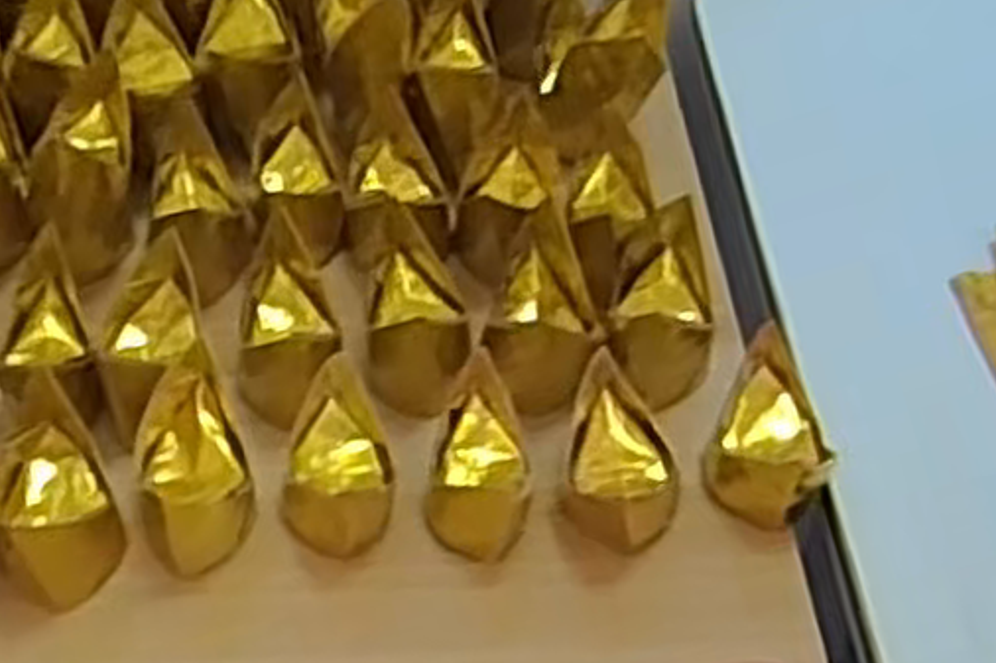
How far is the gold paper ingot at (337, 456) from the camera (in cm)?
42.6
